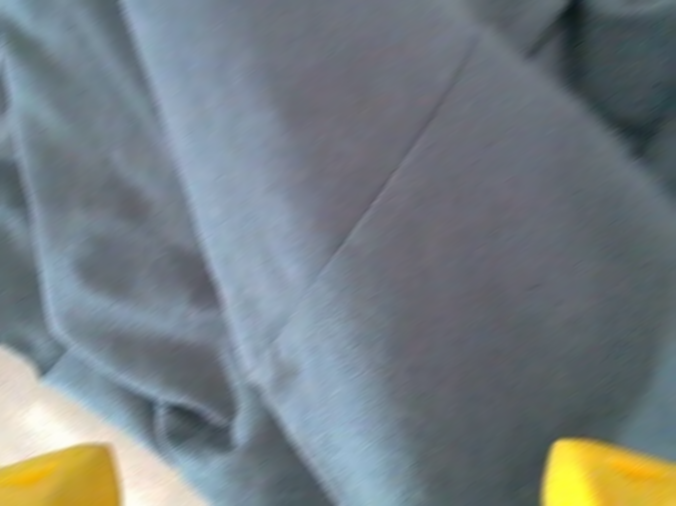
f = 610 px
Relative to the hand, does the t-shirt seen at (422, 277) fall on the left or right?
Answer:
Right.
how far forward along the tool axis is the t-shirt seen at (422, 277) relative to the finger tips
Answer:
46 millimeters.
